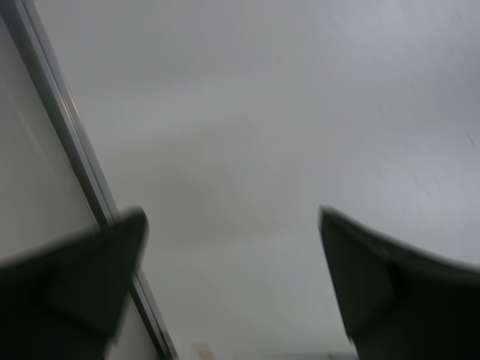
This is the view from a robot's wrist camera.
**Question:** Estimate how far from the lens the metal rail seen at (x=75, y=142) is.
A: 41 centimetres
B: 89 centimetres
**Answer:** A

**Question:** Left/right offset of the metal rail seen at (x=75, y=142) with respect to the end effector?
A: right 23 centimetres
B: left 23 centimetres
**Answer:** B

